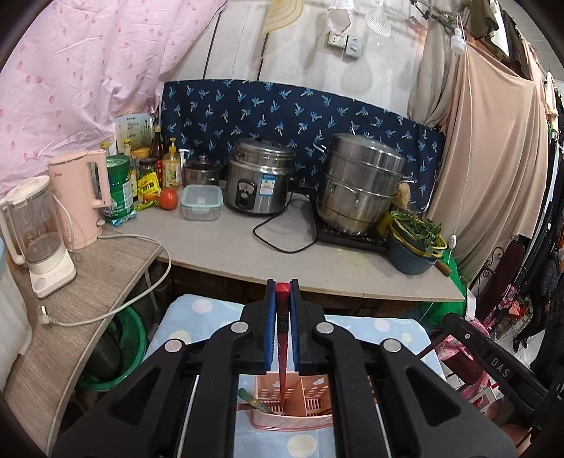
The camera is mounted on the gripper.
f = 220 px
> Work out how far the lidded box at (x=200, y=202) is from the camera's viewpoint. (in cm) Round it. Spell it out.
sixty-eight centimetres
> Out of point (x=354, y=358) and the rice cooker at (x=259, y=179), which one is the farther away?
the rice cooker at (x=259, y=179)
> Tell me the distance between the lidded box at (x=200, y=202) and the steel steamer pot at (x=359, y=183). (in cm) Round it. Spell it out.
fifty-two centimetres
> What's the distance to the grey counter at (x=246, y=246) from the camera position (cm)? Round it. Spell it out.
sixty-four centimetres
> Looking at this photo, what's the depth of the pink slotted utensil holder at (x=312, y=394) (cm)? Round it. Spell it out.
twenty-nine centimetres
> Roughly how far is the rice cooker at (x=259, y=179) from the grey counter at (x=246, y=246) in the actual scene (cm)? Round it. Spell it out.
twenty-four centimetres
